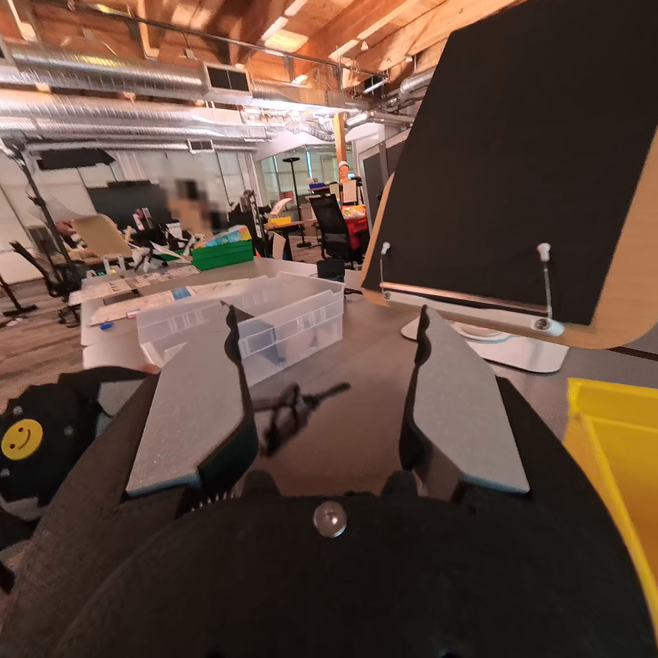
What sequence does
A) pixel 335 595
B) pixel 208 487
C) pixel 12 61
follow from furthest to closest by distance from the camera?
pixel 12 61
pixel 208 487
pixel 335 595

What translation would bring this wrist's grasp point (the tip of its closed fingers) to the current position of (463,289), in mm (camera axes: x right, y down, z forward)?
(173, -37, 202)

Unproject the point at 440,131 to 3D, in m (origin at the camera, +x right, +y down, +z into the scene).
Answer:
(0.170, -0.301, 0.421)

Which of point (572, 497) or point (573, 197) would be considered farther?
point (573, 197)

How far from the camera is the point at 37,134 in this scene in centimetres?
475.6

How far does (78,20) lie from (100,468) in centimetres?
592.3

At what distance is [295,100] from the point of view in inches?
193.61

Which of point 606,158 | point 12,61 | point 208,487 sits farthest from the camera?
point 12,61

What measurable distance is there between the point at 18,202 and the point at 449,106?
7.445 meters

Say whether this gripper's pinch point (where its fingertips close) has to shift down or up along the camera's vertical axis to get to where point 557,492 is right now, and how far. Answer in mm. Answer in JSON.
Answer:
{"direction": "down", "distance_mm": 48}

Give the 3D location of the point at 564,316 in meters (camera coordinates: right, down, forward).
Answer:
(0.243, -0.013, 0.285)

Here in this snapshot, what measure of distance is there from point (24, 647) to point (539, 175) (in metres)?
0.461

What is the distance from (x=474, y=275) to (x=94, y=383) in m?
0.400

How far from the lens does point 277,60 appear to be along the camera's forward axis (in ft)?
16.158

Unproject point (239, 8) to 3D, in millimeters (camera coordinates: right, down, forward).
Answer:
(-1213, -4362, 3752)

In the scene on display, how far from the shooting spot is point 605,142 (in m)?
0.288

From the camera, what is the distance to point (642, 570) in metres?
0.097

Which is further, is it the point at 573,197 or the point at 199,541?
the point at 573,197

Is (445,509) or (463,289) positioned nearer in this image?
(445,509)

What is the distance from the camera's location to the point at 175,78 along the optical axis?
3.747 m

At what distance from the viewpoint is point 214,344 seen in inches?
3.94

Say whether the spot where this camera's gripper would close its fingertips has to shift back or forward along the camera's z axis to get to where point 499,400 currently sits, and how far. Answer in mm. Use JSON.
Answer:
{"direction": "back", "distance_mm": 74}

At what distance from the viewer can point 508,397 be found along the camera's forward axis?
0.080 metres

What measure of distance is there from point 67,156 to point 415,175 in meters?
1.703

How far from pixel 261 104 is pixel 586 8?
5.750 m

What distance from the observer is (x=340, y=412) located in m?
0.331

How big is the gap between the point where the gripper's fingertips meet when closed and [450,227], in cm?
30.9
